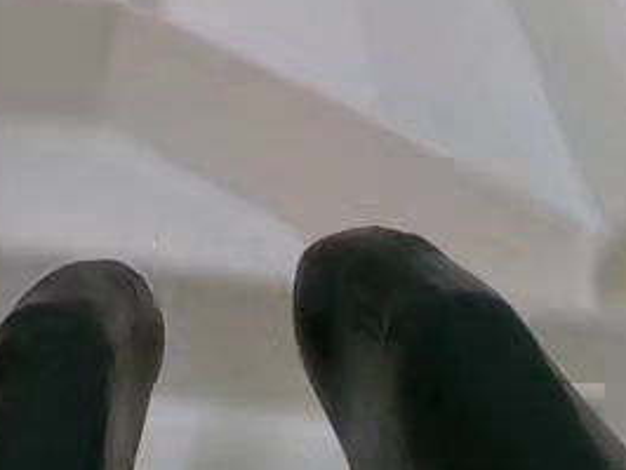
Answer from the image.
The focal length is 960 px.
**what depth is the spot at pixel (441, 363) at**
7.2 centimetres.

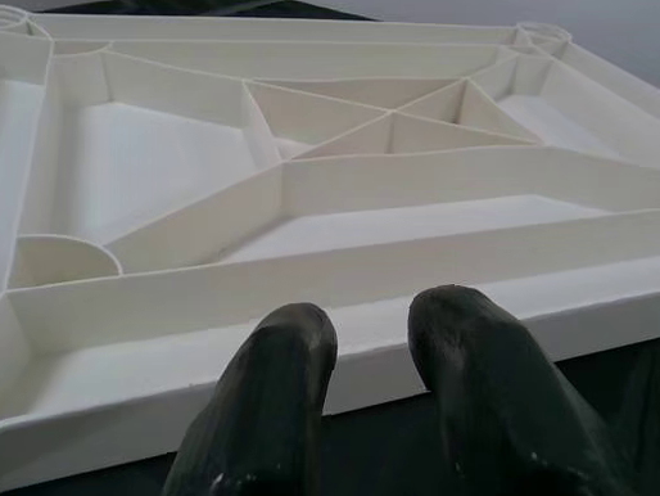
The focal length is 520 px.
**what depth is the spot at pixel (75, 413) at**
11.4 centimetres.

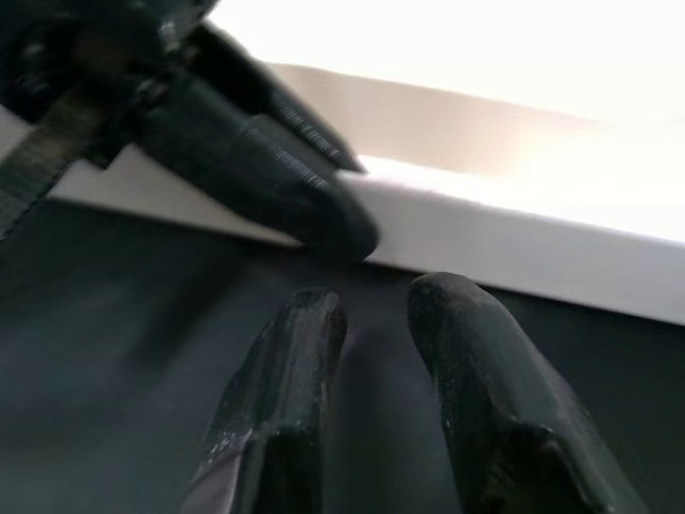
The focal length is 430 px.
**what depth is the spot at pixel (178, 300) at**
12.2 centimetres.

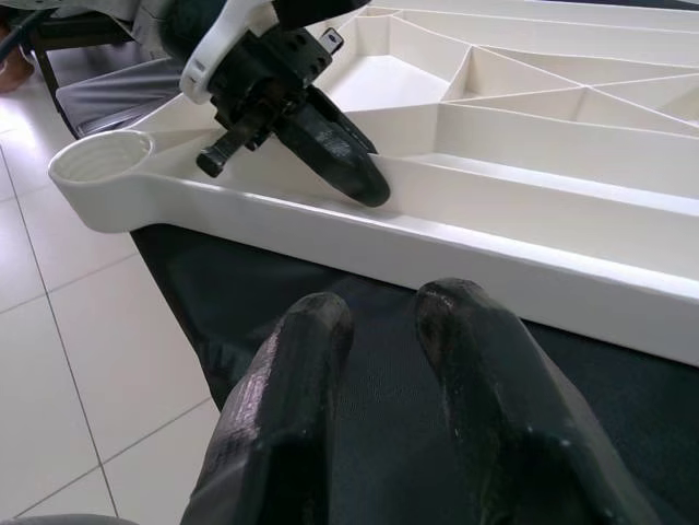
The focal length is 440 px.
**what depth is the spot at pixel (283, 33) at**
18.3 centimetres.

